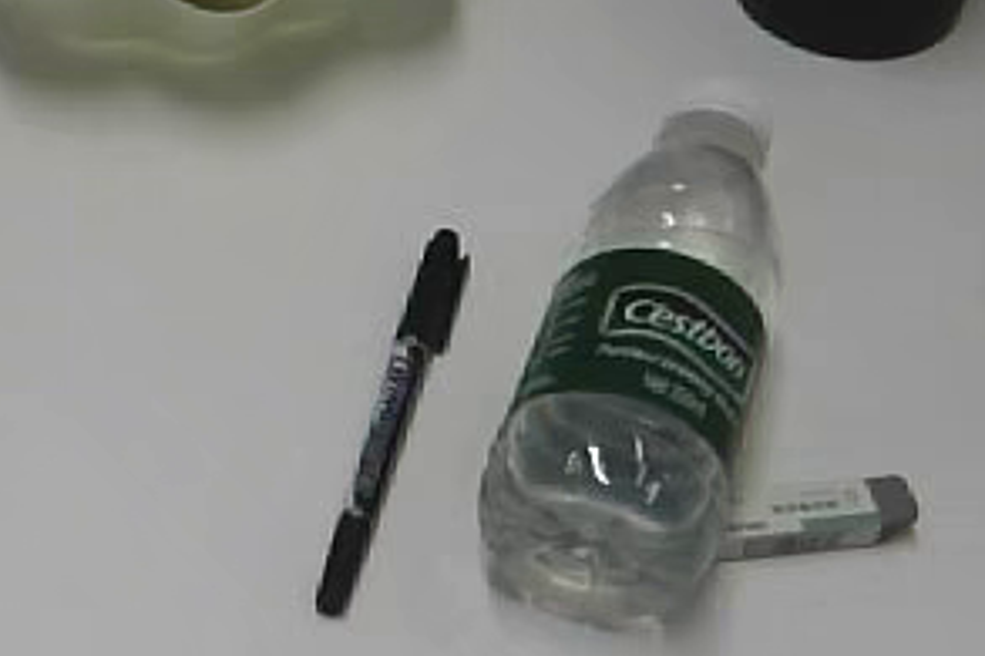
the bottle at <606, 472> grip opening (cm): 5.4
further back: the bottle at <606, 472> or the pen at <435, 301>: pen
